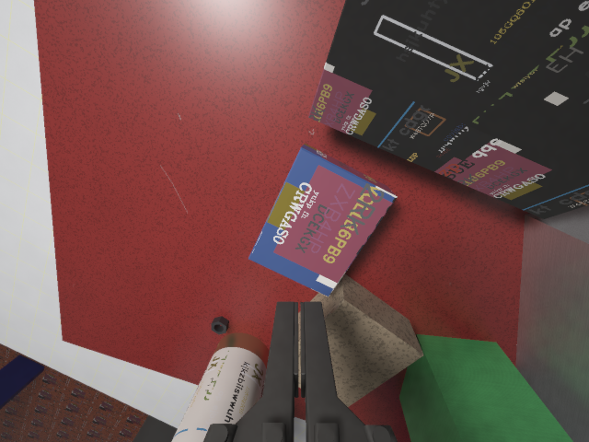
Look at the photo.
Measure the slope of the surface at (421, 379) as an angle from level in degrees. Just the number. 90
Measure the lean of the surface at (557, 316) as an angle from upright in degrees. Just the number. 0
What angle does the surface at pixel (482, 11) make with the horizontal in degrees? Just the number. 44
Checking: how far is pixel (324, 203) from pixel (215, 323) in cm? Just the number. 14.4
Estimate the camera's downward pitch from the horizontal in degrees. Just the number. 67
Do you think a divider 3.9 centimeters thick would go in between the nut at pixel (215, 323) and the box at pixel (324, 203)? Yes
